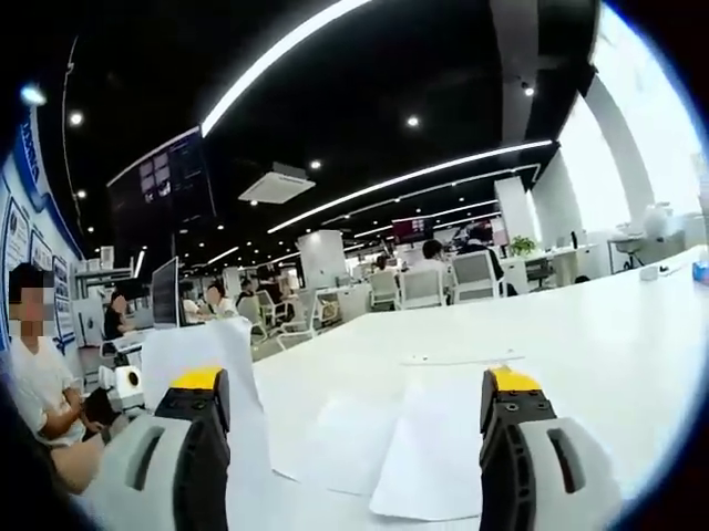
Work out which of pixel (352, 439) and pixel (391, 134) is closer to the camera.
pixel (352, 439)
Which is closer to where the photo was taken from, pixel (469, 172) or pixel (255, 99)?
pixel (255, 99)
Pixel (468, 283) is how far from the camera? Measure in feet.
about 7.2 feet
